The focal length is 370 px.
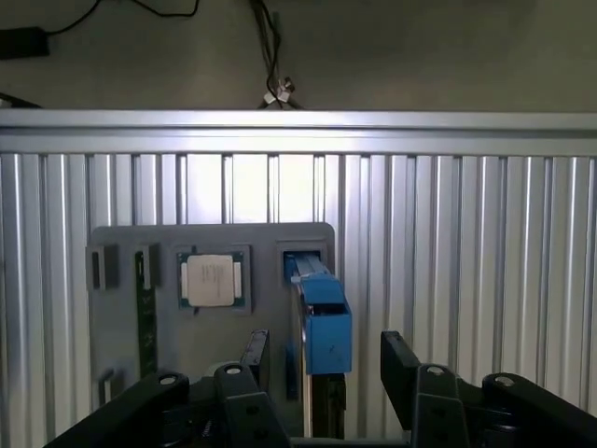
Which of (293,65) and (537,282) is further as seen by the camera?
(293,65)

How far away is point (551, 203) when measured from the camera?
31.9 centimetres

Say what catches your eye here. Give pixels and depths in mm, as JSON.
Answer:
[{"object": "chip", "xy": [214, 280], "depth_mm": 299}, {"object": "disk", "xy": [322, 317], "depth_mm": 159}, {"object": "plate", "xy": [118, 345], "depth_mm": 315}]

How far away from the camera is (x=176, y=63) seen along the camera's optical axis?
1.129 m

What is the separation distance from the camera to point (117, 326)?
1.030 feet

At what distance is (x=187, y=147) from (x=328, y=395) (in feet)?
0.763

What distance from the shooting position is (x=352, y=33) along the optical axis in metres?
1.116

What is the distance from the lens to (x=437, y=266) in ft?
1.048

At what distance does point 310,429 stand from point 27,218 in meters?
0.296

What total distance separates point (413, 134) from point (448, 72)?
3.183ft

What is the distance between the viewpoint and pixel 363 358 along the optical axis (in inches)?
12.68

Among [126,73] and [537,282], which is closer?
[537,282]

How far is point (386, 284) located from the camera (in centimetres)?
32.1

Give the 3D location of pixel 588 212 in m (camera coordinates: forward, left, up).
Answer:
(0.321, -0.257, 0.014)

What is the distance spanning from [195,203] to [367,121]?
16.2 cm

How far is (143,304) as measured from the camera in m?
0.297

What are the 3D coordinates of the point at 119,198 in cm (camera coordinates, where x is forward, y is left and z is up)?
(31.3, 15.3, 2.6)
